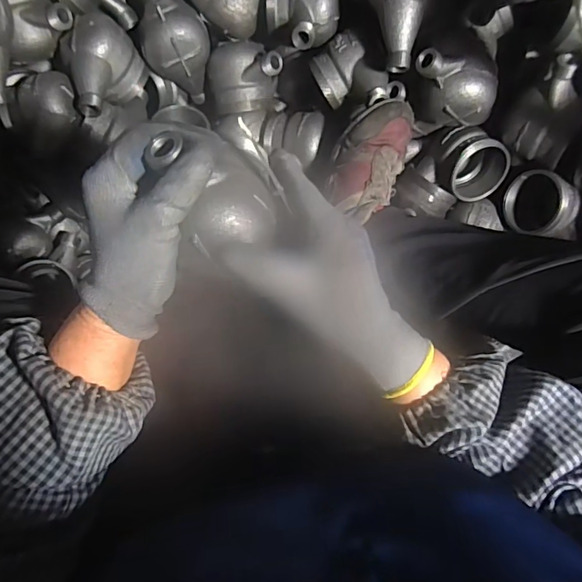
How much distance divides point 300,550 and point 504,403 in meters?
0.172

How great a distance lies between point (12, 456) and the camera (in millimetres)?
256

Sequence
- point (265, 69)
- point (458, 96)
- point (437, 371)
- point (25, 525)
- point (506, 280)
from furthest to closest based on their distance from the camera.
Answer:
point (265, 69), point (458, 96), point (506, 280), point (437, 371), point (25, 525)

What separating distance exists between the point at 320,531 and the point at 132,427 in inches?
5.11

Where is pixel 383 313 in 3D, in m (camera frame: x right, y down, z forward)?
(0.062, 0.016, 0.318)

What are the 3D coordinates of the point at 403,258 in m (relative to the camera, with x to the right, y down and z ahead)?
(0.118, -0.032, 0.496)

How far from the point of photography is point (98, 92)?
0.551m

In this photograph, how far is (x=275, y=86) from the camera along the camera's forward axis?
2.171ft

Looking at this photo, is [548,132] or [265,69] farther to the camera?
[265,69]

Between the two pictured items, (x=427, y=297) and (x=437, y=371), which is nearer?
(x=437, y=371)

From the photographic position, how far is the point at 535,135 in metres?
0.533

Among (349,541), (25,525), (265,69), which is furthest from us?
(265,69)

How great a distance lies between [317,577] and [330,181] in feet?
1.403

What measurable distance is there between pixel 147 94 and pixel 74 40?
11.0cm

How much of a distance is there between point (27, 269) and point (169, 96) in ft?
0.948

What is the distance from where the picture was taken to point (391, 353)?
1.017 ft

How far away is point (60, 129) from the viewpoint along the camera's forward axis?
553 millimetres

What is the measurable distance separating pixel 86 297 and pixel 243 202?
0.114 m

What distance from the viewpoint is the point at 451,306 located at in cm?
44.5

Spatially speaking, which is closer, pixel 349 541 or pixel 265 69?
pixel 349 541

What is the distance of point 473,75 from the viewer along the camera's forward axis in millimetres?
515

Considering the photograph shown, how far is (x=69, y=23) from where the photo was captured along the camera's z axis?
21.52 inches

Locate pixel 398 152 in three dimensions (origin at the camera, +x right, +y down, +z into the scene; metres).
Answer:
(0.122, -0.155, 0.546)
